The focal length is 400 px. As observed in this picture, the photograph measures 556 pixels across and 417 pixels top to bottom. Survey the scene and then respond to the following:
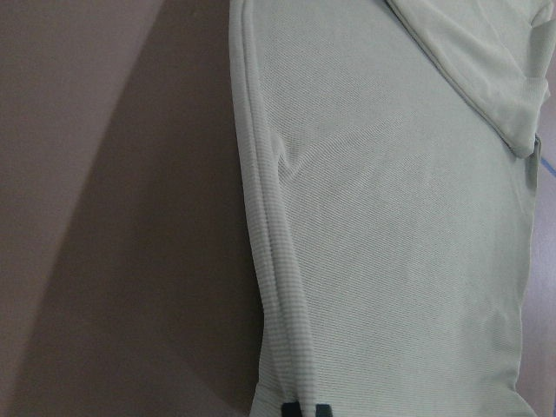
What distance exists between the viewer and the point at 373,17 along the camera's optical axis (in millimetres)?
370

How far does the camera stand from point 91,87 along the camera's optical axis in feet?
0.725

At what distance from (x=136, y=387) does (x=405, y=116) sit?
0.322 metres

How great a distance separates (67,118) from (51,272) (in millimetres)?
80

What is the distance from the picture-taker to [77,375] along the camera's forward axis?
208mm

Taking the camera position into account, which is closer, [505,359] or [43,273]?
[43,273]

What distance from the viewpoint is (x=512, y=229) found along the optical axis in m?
0.510

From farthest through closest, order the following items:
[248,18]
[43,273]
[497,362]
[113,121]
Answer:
[497,362], [248,18], [113,121], [43,273]

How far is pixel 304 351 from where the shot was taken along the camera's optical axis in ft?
0.556

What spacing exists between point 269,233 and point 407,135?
0.818 ft

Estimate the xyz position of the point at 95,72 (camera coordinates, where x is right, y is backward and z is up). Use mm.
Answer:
(-101, -222, 76)

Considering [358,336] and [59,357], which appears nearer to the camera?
[59,357]

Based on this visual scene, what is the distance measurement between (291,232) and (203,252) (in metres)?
0.072

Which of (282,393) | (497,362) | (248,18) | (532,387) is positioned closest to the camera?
(282,393)

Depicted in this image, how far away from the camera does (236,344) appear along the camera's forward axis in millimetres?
265

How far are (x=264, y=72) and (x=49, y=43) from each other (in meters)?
0.137

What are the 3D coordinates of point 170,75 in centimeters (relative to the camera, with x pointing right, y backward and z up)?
(-6.6, -24.9, 8.4)

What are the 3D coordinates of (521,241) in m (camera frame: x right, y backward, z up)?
(0.315, -0.522, -0.040)

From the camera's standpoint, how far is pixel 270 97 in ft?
0.963

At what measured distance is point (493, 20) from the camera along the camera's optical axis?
51.8 centimetres

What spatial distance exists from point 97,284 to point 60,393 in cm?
5.6

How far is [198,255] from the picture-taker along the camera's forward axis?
25.2 centimetres

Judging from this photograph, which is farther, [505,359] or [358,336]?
[505,359]
